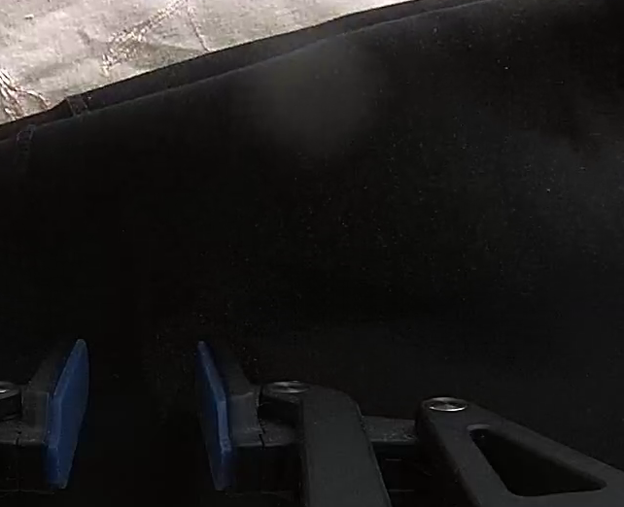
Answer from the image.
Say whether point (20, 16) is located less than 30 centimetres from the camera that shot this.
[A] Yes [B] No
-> A
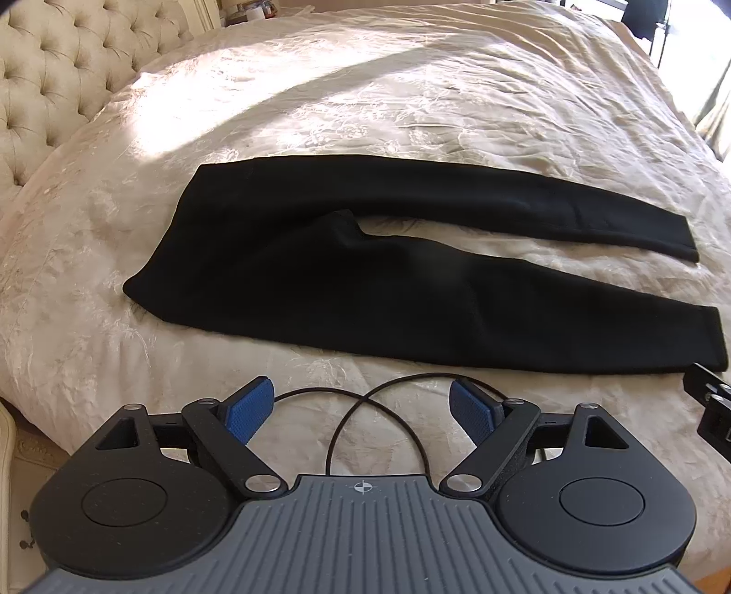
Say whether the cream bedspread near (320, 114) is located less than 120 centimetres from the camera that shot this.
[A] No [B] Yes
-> B
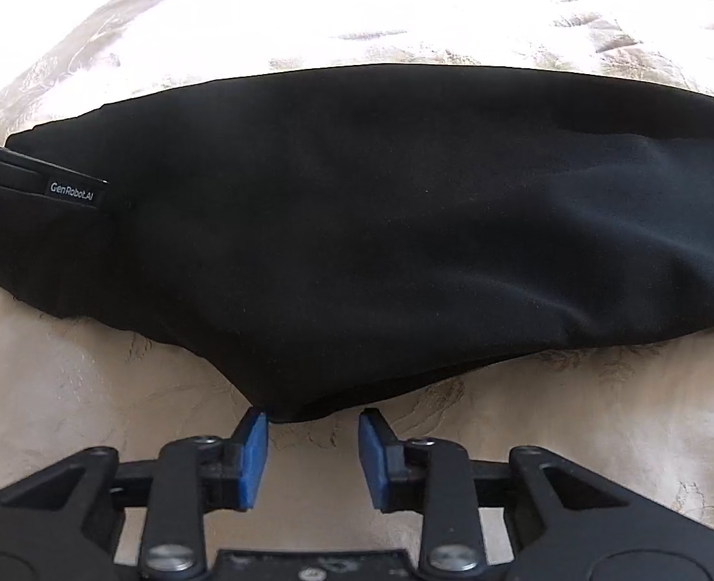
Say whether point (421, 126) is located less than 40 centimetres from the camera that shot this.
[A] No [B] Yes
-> B
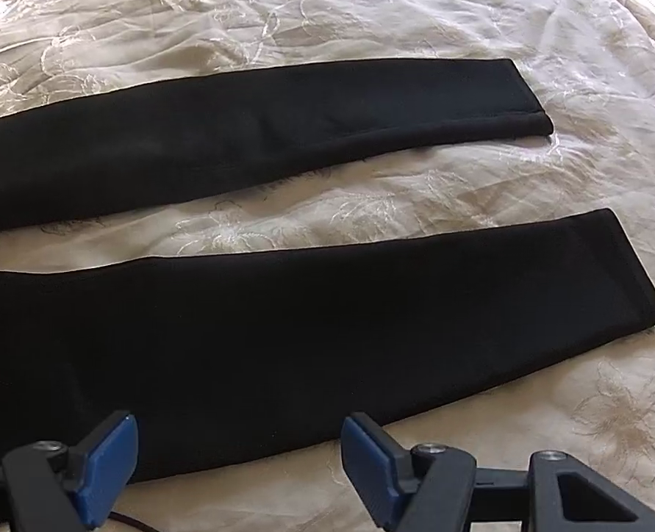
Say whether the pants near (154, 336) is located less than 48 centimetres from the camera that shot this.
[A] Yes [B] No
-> A
